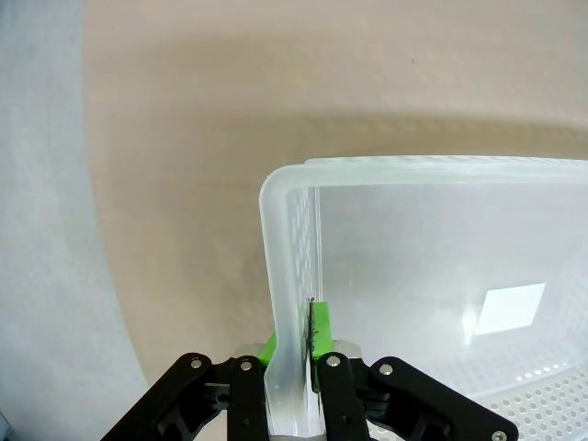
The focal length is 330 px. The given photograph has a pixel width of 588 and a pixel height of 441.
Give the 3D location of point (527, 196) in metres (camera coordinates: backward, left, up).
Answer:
(-0.155, -0.132, 0.016)

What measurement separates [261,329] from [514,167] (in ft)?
0.525

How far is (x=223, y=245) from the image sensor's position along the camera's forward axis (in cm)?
17.5

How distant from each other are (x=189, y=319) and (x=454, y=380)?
18.8 centimetres

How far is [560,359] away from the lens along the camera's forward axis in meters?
0.190

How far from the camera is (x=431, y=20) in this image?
12.7 cm

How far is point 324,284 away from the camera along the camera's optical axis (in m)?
0.180

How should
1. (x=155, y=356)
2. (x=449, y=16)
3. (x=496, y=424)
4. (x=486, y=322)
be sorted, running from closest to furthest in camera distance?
(x=496, y=424) → (x=449, y=16) → (x=486, y=322) → (x=155, y=356)

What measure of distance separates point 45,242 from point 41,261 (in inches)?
0.78

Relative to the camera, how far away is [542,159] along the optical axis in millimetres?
144

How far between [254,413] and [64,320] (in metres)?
0.223

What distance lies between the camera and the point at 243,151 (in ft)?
0.515

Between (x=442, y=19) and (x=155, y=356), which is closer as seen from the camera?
(x=442, y=19)

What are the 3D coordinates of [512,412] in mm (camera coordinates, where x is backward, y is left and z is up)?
(-184, -165, -141)

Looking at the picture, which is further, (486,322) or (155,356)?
(155,356)

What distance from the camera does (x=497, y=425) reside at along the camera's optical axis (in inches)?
2.61

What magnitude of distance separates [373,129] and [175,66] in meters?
0.101

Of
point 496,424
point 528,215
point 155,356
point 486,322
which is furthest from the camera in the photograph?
point 155,356

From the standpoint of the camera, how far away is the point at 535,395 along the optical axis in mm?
186

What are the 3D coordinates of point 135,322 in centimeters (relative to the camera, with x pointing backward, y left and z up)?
(-20.0, 10.6, -6.5)

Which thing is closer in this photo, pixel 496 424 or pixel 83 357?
pixel 496 424

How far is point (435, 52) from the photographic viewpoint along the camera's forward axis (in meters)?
0.133

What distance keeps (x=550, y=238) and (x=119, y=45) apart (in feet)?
0.887
